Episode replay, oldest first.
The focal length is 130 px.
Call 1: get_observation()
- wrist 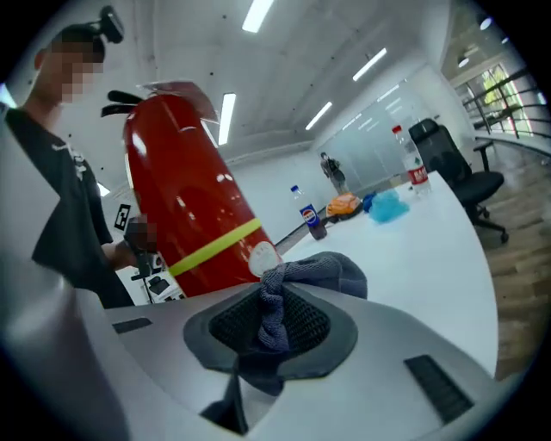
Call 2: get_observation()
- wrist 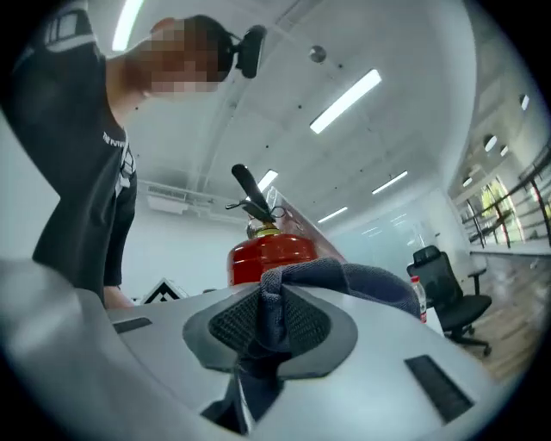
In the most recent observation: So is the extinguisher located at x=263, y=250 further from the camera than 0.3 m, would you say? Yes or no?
No.

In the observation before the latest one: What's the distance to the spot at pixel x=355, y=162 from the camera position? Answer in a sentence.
That's 3.99 m.

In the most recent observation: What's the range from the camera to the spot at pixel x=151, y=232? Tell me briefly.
Depth: 2.50 m.

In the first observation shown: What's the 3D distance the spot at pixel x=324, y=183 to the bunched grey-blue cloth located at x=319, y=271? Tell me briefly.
roughly 5.67 m

